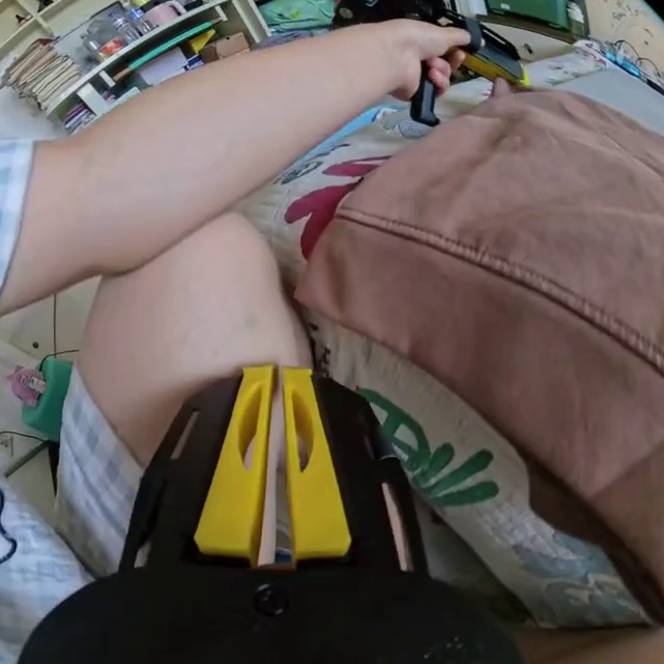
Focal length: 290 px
Question: Straight-line distance, point x=219, y=518 to point x=319, y=443?
1) 1.7 cm
2) 3.6 cm
3) 7.5 cm
Answer: 2) 3.6 cm

Question: Estimate depth: point x=347, y=491.
1) 6.7 cm
2) 3.9 cm
3) 2.2 cm
4) 11.6 cm
Answer: 1) 6.7 cm

Question: Give the depth of point x=324, y=512 relative to the camera.
1) 2.9 cm
2) 1.4 cm
3) 12.7 cm
4) 6.1 cm
Answer: 4) 6.1 cm

Question: How distant is point x=379, y=481 from point x=209, y=458?
1) 4.8 cm
2) 9.5 cm
Answer: 1) 4.8 cm

Question: Let me check the distance from point x=133, y=545 to point x=347, y=491.
1) 3.5 cm
2) 5.5 cm
3) 8.7 cm
4) 2.2 cm
Answer: 2) 5.5 cm

